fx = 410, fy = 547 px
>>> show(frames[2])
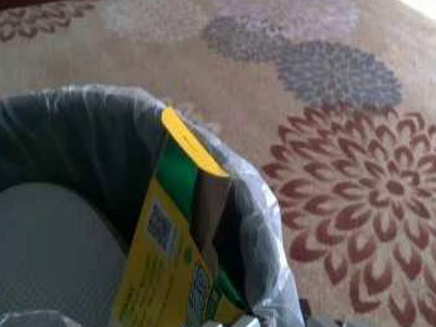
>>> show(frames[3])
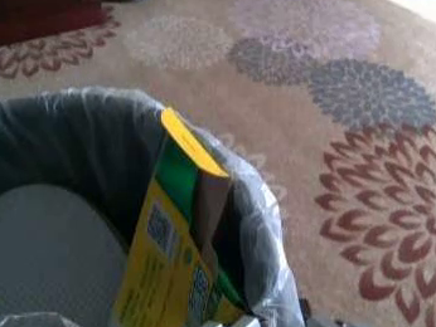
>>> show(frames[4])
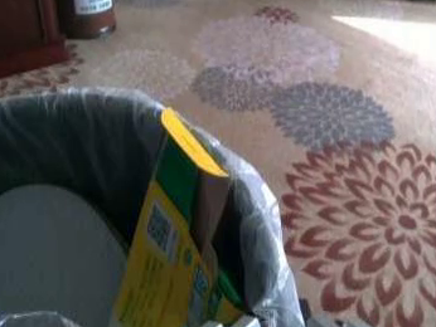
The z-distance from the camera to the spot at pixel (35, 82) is 1289 millimeters.
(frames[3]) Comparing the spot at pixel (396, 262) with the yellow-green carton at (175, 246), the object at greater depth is the spot at pixel (396, 262).
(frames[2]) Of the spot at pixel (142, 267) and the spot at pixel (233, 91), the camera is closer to the spot at pixel (142, 267).
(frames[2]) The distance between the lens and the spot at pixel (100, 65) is 1130 millimeters.
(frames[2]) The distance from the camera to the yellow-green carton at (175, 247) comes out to 196 millimeters.
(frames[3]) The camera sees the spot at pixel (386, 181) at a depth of 881 millimeters.
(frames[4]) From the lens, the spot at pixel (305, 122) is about 1162 millimeters away.
